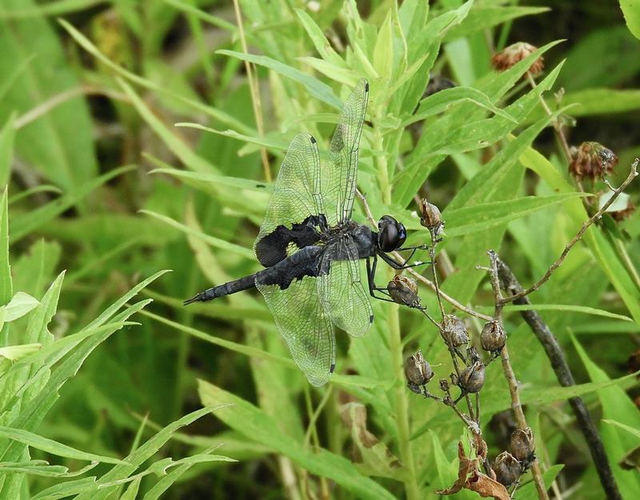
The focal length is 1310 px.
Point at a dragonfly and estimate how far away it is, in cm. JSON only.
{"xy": [319, 247], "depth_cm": 32.6}
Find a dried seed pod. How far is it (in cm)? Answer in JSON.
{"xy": [517, 57], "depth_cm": 33.6}
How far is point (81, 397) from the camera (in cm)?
43.4
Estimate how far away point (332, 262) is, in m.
0.322
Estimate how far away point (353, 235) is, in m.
0.317
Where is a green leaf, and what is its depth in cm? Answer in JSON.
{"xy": [498, 212], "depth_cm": 29.3}
